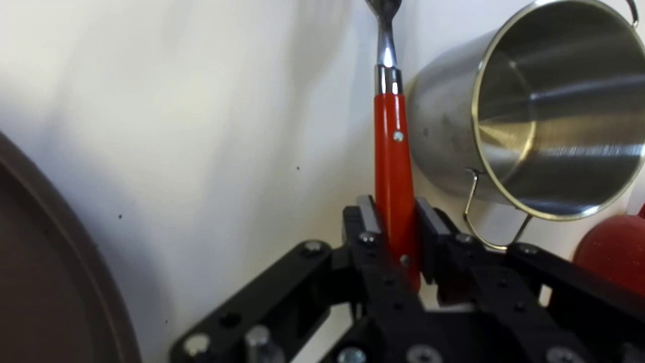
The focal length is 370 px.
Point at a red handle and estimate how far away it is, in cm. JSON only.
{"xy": [395, 188], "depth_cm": 15.8}
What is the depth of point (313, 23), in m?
0.197
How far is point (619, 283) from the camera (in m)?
0.212
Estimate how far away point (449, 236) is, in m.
0.131
